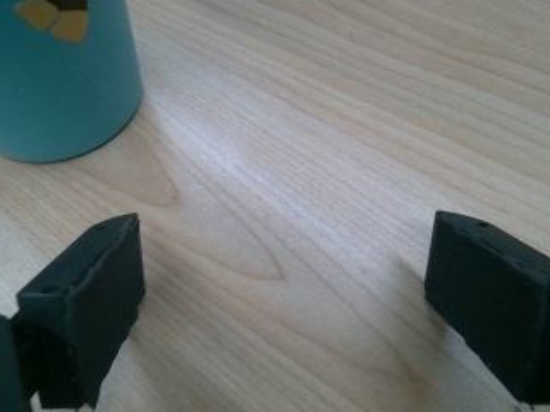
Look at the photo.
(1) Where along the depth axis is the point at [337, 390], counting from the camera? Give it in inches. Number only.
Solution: 3.7
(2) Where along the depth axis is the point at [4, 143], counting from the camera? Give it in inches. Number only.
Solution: 4.4
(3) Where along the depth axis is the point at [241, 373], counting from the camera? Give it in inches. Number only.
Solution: 3.8
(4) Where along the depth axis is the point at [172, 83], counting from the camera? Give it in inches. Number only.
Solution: 5.7
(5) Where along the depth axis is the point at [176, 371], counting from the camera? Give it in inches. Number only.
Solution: 3.7
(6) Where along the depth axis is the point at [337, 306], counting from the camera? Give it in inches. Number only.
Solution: 4.2
